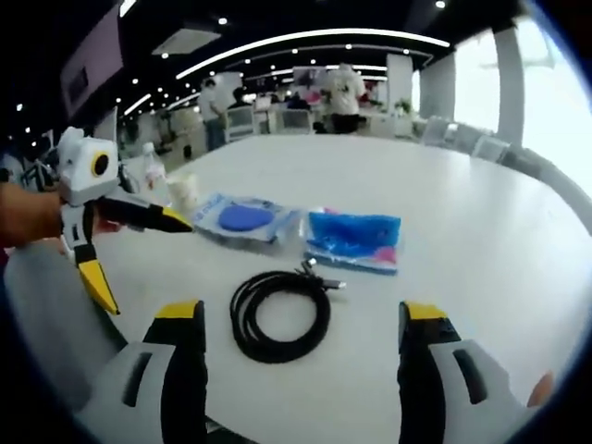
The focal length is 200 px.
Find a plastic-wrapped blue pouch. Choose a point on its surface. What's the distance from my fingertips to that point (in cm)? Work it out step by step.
Where the fingertips would meet: at (316, 298), depth ≈ 12.8 cm
Plastic-wrapped blue pouch: at (350, 240), depth ≈ 26.6 cm
Forward = object depth - fingertip depth = 26.6 - 12.8 = 13.8 cm
Right of the fingertips ≈ 5.9 cm
Down from the fingertips ≈ -2.4 cm
Distance = sqrt(forward^2 + right^2 + down^2) = sqrt(13.8^2 + 5.9^2 + (-2.4)^2) = 15.2 cm
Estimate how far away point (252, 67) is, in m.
4.013
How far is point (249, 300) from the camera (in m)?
0.207
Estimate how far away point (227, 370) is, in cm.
13.5
